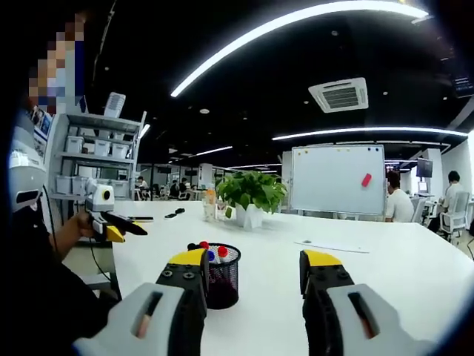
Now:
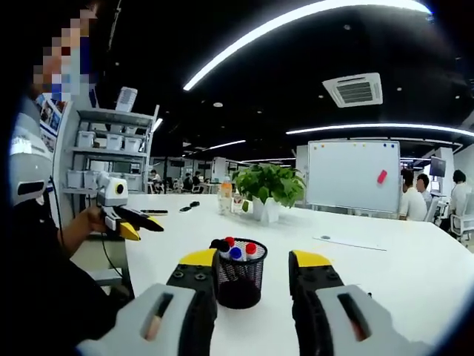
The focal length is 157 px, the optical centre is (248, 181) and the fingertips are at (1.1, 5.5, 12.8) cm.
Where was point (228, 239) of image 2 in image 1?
[202, 244]
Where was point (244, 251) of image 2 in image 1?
[217, 254]
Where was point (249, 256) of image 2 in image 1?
[221, 259]
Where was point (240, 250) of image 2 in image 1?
[213, 253]
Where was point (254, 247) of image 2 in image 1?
[225, 250]
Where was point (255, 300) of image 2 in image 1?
[234, 300]
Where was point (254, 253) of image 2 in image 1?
[226, 256]
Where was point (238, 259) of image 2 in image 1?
[212, 261]
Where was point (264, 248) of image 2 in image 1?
[237, 252]
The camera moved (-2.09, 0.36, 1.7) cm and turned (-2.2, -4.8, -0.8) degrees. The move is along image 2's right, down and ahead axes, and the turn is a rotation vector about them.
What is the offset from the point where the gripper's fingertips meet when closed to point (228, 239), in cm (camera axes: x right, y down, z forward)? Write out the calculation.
Match in image 1: (202, 244)
Lens distortion: too large to triangulate
Estimated depth ≈ 19.7 cm
Right of the camera ≈ -2.7 cm
Down from the camera ≈ 7.8 cm
Offset = (right, down, depth) − fingertips = (-2.7, 7.8, 19.7) − (1.1, 5.5, 12.8) = (-3.8, 2.3, 6.9) cm
Would closing now pinch that exact spot? no
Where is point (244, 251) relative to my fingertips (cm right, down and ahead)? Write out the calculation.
Match in image 1: (217, 254)
Lens distortion: too large to triangulate
Estimated depth ≈ 19.4 cm
Right of the camera ≈ -0.5 cm
Down from the camera ≈ 9.3 cm
Offset = (right, down, depth) − fingertips = (-0.5, 9.3, 19.4) − (1.1, 5.5, 12.8) = (-1.6, 3.8, 6.6) cm
Would closing now pinch that exact spot? no
